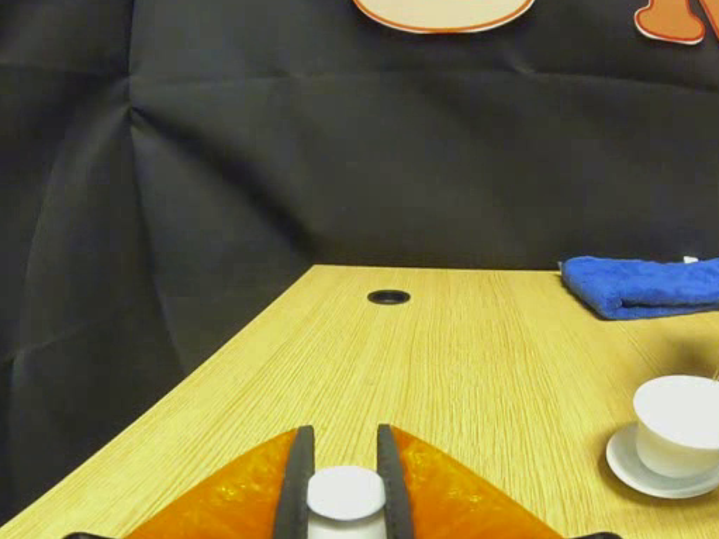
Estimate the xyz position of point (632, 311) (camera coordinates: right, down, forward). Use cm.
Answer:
(33.6, 6.1, 48.0)

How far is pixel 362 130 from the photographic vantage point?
63.0cm

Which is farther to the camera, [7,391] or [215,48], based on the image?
[215,48]

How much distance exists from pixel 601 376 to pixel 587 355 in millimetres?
48

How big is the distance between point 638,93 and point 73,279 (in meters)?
0.85

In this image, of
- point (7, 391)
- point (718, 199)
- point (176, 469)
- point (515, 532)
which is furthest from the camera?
point (718, 199)

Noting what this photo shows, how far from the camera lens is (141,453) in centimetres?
25.3

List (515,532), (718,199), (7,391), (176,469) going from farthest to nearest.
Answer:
(718,199) → (7,391) → (176,469) → (515,532)

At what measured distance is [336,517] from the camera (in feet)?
0.32

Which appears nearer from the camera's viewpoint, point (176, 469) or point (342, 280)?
point (176, 469)

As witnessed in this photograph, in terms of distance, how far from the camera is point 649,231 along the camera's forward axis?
2.006 ft

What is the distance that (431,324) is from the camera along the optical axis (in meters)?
0.52

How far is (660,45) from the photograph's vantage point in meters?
0.48

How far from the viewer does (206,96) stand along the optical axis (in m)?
0.61

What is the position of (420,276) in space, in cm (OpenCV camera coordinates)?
(9.5, 1.3, 70.0)

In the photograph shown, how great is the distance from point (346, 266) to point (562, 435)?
499 millimetres

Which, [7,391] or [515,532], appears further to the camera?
[7,391]

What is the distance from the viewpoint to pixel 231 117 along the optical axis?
0.62 m

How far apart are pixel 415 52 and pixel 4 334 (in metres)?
0.68

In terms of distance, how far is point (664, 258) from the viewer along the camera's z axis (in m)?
0.62

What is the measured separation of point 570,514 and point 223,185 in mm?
647

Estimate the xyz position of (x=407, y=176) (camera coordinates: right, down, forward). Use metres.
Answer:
(0.072, -0.155, 0.650)

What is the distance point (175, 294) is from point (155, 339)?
0.10m
